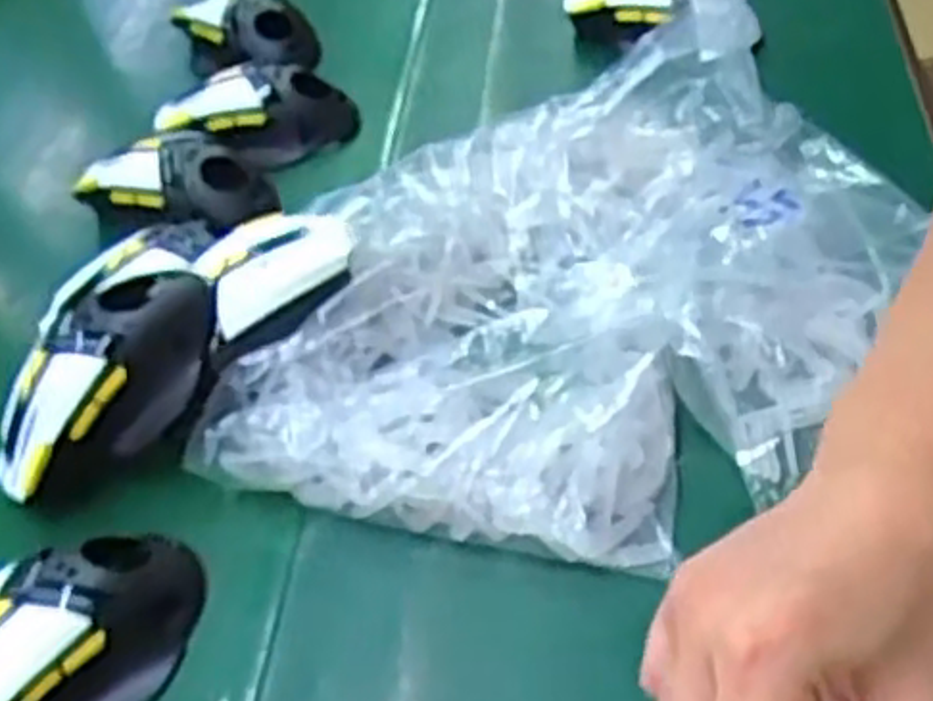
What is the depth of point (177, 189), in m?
0.640
